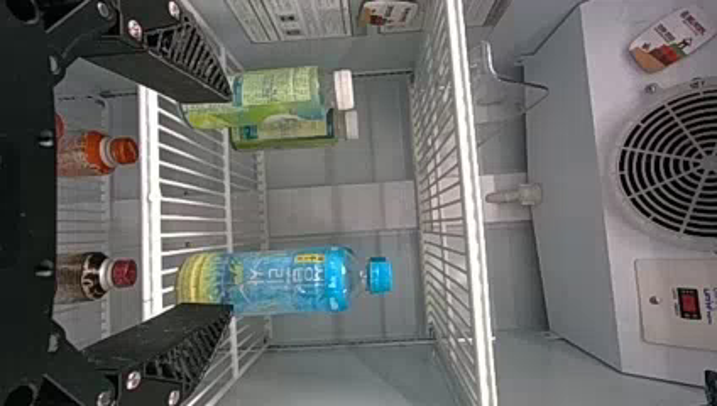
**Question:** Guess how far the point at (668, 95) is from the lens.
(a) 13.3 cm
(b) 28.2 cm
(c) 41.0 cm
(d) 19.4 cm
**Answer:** c

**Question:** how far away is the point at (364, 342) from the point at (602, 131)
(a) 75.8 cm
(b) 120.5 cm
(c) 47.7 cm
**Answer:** c

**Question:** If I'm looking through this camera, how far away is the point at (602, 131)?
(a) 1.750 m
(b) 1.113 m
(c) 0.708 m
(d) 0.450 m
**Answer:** d

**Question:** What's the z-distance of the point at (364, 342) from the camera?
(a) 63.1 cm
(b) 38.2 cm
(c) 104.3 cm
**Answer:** a

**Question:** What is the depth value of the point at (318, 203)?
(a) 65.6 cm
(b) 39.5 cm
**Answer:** a

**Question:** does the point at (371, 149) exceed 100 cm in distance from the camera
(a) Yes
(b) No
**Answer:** b

